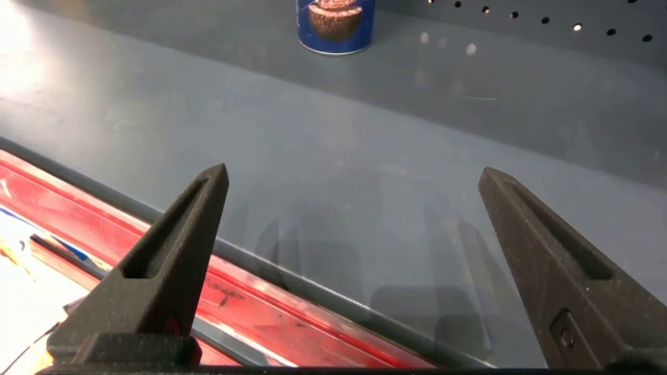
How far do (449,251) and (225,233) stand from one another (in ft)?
0.38

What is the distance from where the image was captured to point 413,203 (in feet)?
0.62

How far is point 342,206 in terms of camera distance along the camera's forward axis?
7.40 inches

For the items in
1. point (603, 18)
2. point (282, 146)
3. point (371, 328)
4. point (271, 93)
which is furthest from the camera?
point (603, 18)

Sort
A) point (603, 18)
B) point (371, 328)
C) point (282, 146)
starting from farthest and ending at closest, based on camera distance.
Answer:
1. point (603, 18)
2. point (282, 146)
3. point (371, 328)

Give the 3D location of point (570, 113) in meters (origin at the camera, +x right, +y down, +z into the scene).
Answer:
(0.173, -0.054, 0.245)

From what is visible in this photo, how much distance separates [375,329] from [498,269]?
0.07 metres

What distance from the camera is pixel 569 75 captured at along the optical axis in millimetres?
276

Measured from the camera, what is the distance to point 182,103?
244 millimetres

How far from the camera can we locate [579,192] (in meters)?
0.20

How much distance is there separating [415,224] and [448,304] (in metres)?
0.04

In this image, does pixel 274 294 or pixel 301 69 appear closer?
pixel 274 294

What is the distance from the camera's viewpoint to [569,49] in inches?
11.84

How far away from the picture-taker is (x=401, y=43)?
303 millimetres

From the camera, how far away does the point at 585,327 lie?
0.07 metres

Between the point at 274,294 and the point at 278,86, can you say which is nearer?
the point at 274,294

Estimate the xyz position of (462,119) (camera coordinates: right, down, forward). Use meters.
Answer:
(0.091, -0.047, 0.238)

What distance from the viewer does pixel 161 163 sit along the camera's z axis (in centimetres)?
20.7

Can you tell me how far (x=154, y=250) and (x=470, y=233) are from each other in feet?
0.49

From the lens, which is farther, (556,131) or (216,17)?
(216,17)

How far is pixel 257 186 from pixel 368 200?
6.4 cm

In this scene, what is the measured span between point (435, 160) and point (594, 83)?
0.17 metres

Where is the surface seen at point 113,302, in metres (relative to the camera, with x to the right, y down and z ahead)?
(-0.045, 0.024, 0.070)
